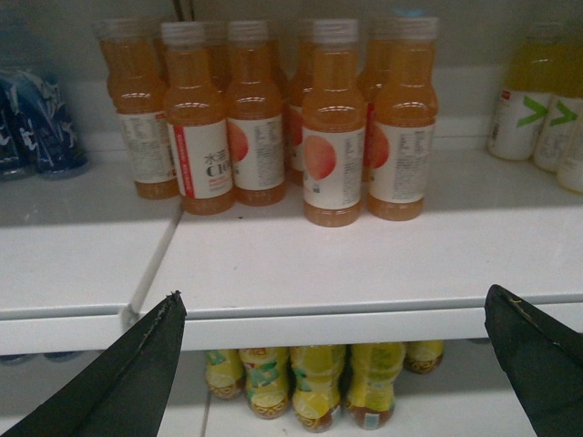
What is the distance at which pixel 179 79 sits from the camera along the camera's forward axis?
0.356 meters

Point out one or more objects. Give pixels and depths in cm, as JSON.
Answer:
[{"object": "white shelf", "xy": [364, 274], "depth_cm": 32.8}]

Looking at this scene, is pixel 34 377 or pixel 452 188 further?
pixel 34 377

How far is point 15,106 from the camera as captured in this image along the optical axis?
455 mm

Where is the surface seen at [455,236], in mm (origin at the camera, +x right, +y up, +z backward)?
(155, -9, -378)

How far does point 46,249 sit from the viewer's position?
0.355 meters

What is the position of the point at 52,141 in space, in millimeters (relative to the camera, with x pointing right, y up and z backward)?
(-332, 114, -480)

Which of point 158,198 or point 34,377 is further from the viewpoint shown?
point 34,377

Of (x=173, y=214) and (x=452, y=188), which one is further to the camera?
(x=452, y=188)

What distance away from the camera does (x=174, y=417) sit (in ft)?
1.680

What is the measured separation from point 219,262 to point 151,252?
6.8 centimetres

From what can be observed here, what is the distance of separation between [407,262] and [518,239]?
12.6 cm

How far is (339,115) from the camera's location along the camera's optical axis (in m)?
0.337

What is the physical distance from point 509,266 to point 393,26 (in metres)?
0.240

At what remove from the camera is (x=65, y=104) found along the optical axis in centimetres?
49.2

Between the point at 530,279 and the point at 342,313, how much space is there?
0.167 meters

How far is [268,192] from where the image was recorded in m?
0.425

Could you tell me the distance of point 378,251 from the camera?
357mm
